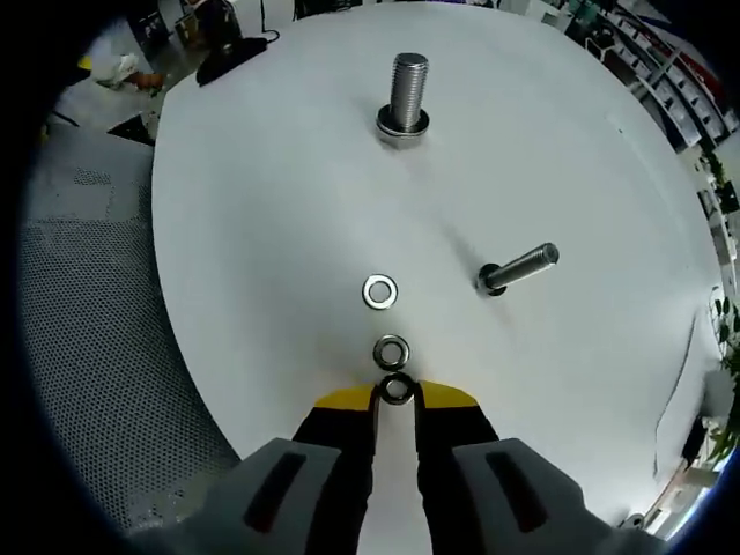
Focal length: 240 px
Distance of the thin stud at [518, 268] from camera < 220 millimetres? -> Yes.
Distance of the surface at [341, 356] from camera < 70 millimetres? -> No.
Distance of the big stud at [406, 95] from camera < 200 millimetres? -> Yes.
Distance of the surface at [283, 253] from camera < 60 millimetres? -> No.
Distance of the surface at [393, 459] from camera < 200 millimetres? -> Yes.
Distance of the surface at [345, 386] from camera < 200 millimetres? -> Yes.
